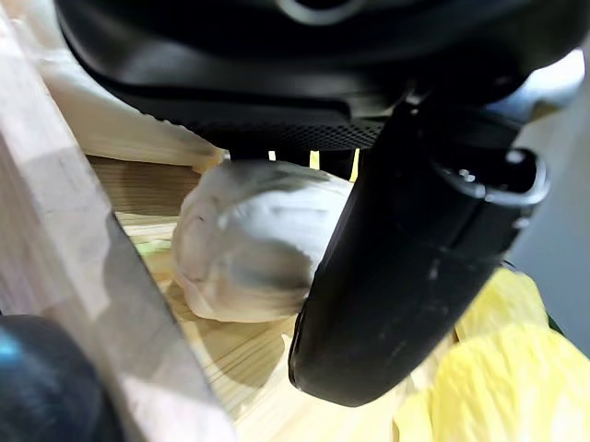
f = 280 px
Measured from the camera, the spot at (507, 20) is 3.7 cm away.
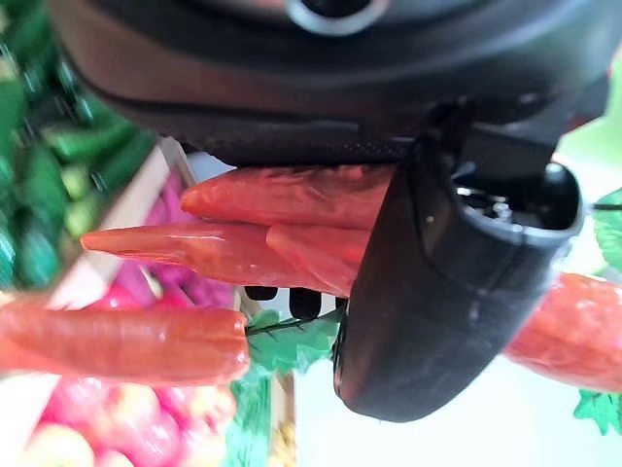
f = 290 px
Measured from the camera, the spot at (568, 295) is 10.1 cm away.
